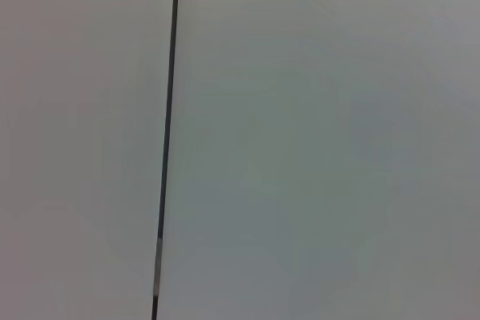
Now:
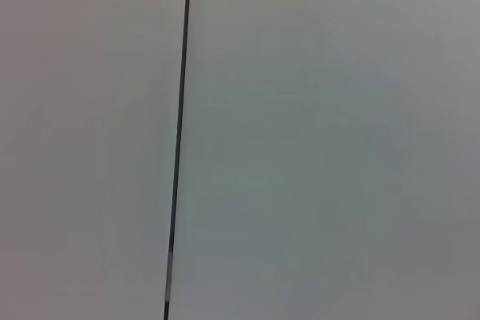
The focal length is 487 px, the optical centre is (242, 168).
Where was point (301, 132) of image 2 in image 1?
[307, 107]
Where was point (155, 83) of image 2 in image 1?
[140, 50]
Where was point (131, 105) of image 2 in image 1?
[114, 75]
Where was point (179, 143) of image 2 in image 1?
[168, 118]
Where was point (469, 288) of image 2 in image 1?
out of view
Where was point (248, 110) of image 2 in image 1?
[246, 81]
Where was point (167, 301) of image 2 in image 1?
[155, 295]
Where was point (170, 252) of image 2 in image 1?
[159, 241]
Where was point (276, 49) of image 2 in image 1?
[279, 12]
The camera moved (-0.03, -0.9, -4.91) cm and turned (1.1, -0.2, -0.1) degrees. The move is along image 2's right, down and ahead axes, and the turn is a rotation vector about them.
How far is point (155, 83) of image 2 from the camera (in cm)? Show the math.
Same point in image 1: (140, 50)
Lens distortion: small
Corrected for the turn = (140, 50) rotated by (-1.1, 0.2, 0.1) degrees = (142, 60)
Disparity in y = 60 − 83 = -23 px
Pixels from centre = 60 − 168 = -108 px
Depth = (focal length × move down − pixels from centre × move ahead) / disparity = (487 × (-0.9) − (-108) × (-4.91)) / (-23) = (-438.3 − 530.28) / (-23) = -968.58 / (-23) = 42.1 cm
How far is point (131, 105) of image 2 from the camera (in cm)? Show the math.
Same point in image 1: (114, 75)
Lens distortion: small
Corrected for the turn = (114, 75) rotated by (-1.1, 0.2, 0.1) degrees = (116, 85)
Disparity in y = 85 − 105 = -20 px
Pixels from centre = 85 − 168 = -83 px
Depth = (focal length × move down − pixels from centre × move ahead) / disparity = (487 × (-0.9) − (-83) × (-4.91)) / (-20) = (-438.3 − 407.53) / (-20) = -845.83 / (-20) = 42.3 cm
